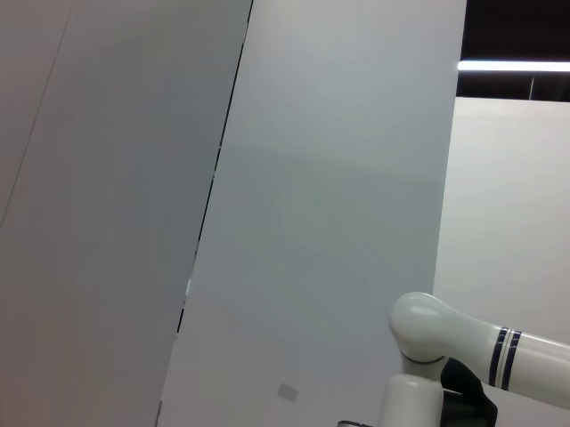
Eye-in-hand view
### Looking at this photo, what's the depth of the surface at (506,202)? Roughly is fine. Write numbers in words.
Two hundred eighty centimetres.

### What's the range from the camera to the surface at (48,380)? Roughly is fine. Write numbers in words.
Sixty-five centimetres.

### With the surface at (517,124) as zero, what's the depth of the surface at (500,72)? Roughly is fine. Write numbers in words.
One hundred nine centimetres.

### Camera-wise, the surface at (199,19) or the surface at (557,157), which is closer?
The surface at (199,19).

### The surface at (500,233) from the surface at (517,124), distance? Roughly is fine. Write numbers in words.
Sixty-three centimetres.

